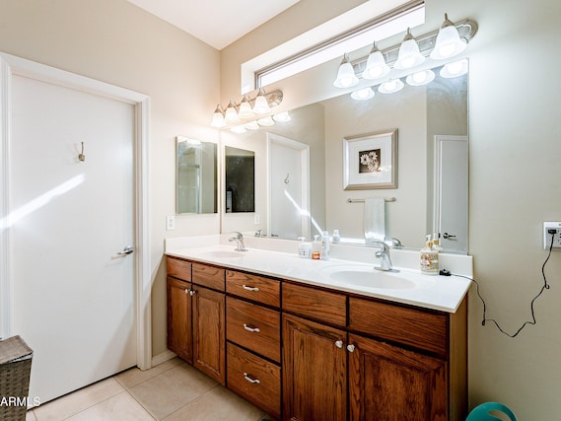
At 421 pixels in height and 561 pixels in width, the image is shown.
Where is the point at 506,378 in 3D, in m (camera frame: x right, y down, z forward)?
(1.08, 0.80, 1.27)

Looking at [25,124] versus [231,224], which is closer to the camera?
[25,124]

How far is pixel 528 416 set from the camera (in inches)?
47.9

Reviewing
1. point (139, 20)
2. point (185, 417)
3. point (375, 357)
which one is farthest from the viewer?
point (139, 20)

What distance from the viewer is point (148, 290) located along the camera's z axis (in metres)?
2.13

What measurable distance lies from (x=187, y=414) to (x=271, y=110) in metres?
2.21

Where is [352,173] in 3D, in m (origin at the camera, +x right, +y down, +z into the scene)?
(0.48, -0.25, 1.79)

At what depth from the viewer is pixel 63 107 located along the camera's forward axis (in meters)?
1.78

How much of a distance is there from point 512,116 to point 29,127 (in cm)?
264

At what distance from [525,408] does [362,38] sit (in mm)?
2264

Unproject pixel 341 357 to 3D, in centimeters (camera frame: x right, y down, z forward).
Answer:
(27, 66, 121)

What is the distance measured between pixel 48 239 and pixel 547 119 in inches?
109

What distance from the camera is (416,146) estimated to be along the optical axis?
156 centimetres

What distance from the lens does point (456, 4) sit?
4.59ft

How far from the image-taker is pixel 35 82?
1.68 m

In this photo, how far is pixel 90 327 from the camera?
1905mm

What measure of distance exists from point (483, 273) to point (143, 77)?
258 cm

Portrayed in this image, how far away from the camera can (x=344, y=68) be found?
1676 millimetres

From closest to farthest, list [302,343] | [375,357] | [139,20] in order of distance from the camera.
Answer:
1. [375,357]
2. [302,343]
3. [139,20]

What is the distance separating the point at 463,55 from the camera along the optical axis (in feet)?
4.56

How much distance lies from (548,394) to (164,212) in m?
2.51

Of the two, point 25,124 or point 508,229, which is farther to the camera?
point 25,124

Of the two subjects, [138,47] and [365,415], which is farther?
[138,47]
